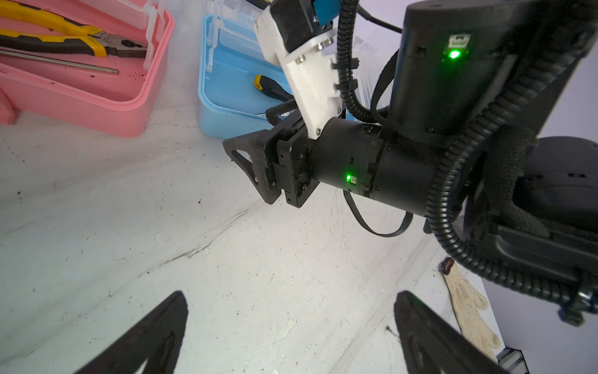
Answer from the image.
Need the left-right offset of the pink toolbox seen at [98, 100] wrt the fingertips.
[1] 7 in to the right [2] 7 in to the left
2
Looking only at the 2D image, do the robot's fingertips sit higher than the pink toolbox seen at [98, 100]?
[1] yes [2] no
2
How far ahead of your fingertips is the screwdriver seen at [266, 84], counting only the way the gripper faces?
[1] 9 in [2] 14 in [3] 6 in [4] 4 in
2
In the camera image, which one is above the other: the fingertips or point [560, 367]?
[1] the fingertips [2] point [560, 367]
1
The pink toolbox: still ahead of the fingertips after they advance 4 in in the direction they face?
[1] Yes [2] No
1
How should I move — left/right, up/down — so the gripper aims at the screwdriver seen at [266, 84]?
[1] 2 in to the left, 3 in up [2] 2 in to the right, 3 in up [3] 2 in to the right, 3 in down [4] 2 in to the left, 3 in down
1
